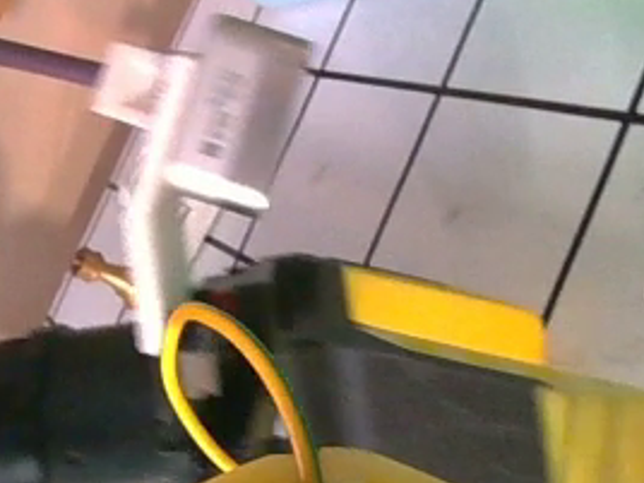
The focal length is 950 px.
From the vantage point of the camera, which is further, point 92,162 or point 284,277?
point 92,162

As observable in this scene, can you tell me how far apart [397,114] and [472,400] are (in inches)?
10.19

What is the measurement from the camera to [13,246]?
27.58 inches

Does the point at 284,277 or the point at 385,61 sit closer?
the point at 284,277

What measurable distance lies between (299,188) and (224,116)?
24.8 centimetres

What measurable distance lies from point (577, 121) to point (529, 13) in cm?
6.1

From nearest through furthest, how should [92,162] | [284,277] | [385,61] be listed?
[284,277]
[385,61]
[92,162]

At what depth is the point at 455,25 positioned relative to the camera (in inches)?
15.74

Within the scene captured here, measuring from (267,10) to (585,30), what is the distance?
0.249m

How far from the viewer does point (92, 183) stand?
71.9 centimetres

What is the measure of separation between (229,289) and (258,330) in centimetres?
1.8

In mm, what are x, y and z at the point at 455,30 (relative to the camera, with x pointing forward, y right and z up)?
(398, 56, 90)

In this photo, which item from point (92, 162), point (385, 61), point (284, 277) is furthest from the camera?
point (92, 162)

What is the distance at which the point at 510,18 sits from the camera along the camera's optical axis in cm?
37.2

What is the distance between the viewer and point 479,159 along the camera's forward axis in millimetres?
359

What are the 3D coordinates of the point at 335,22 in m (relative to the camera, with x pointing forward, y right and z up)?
(0.480, 0.007, 0.112)

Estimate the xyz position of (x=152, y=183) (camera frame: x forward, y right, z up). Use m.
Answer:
(0.207, -0.037, 0.013)

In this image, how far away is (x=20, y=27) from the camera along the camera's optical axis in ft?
2.186

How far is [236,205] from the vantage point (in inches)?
8.40

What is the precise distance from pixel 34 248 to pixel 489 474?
1.956 feet

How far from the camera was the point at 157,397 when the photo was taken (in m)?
0.209

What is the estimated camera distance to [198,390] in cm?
19.5
